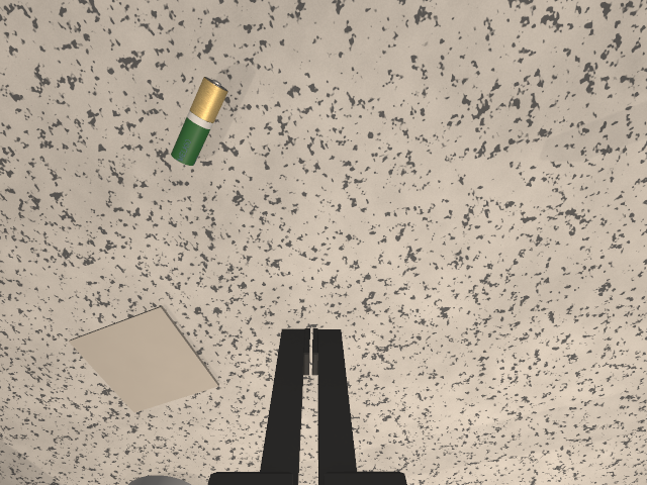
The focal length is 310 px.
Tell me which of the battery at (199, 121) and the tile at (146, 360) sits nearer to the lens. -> battery
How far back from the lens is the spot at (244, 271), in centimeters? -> 23
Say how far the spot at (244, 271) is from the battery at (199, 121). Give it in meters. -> 0.11
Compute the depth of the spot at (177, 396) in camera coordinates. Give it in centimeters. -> 28
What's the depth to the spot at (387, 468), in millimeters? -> 321
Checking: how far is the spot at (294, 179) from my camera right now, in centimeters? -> 20
